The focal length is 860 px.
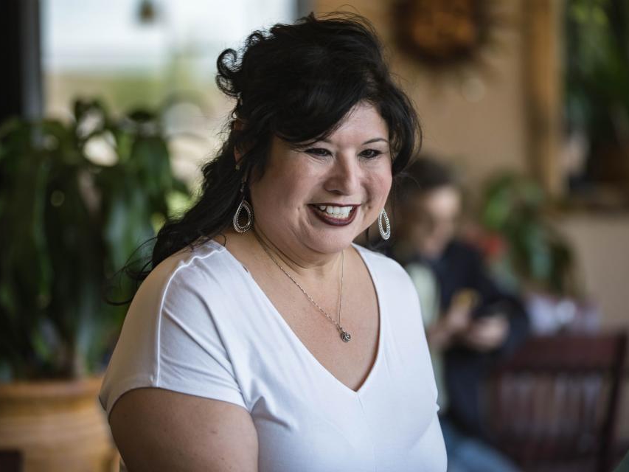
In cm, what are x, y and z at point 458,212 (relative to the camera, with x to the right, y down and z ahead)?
(67, -11, 399)

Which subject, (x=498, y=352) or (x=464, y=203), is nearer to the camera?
(x=498, y=352)

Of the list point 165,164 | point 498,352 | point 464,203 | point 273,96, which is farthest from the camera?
point 464,203

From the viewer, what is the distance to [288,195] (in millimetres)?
1283

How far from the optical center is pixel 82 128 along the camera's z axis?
232cm

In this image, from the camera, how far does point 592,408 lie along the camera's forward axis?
2522mm

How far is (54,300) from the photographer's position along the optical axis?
2.24 metres

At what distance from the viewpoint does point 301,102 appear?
123 centimetres

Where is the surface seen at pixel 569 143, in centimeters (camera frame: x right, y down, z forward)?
(120, -44, 404)

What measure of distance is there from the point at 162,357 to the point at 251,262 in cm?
24

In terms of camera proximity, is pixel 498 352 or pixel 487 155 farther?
pixel 487 155

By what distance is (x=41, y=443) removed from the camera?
2.23 meters

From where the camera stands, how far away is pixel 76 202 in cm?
218

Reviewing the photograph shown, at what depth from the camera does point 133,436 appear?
3.80 ft

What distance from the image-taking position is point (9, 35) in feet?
11.1

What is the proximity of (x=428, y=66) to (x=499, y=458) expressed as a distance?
206 cm

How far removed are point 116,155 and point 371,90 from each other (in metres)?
1.18

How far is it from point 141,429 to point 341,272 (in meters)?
0.48

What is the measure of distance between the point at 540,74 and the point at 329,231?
9.60 ft

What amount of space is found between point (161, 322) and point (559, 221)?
318 centimetres

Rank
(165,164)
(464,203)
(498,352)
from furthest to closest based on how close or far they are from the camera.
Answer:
(464,203), (498,352), (165,164)

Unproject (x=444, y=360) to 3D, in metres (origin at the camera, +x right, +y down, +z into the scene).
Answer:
(0.40, 0.38, 2.65)

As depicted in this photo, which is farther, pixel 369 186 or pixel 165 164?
pixel 165 164
